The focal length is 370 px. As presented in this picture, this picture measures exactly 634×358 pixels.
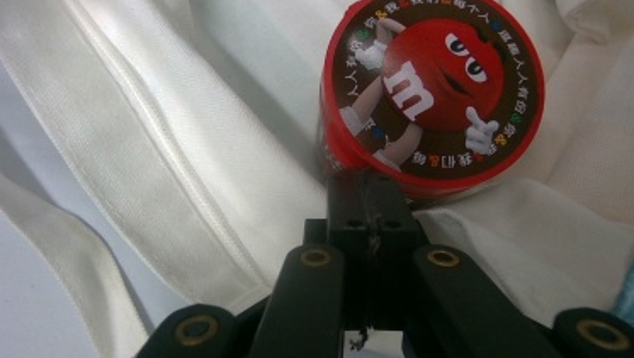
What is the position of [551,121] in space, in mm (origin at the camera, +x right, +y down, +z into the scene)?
(110, -27, 171)

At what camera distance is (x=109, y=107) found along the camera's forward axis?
128 millimetres

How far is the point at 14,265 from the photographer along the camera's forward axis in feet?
0.54

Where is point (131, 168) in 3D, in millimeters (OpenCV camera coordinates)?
(-65, -4, 129)

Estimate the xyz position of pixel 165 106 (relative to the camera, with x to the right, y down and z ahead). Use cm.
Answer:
(-5.5, -2.7, 13.5)

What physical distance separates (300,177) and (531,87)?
7.8 cm

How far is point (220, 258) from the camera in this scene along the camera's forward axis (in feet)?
0.41

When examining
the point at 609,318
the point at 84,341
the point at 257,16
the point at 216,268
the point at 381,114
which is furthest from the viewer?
the point at 257,16

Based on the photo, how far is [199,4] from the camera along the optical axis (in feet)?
0.62

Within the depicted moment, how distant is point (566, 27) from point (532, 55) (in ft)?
0.34

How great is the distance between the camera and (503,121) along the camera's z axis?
0.338 feet

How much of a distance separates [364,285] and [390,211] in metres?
0.02

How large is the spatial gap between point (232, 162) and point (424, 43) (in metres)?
0.08

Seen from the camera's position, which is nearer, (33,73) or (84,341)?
(33,73)

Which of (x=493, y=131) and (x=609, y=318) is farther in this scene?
(x=493, y=131)

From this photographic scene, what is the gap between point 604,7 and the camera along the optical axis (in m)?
0.15

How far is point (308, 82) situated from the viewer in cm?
18.6

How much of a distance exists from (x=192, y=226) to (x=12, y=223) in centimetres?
9.5

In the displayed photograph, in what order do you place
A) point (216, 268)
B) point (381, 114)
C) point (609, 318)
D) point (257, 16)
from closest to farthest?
1. point (609, 318)
2. point (381, 114)
3. point (216, 268)
4. point (257, 16)

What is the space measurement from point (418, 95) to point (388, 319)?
0.196 ft

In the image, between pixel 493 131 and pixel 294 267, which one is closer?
pixel 294 267

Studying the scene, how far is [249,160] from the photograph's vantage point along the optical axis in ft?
0.45

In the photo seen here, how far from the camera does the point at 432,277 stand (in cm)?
6.6
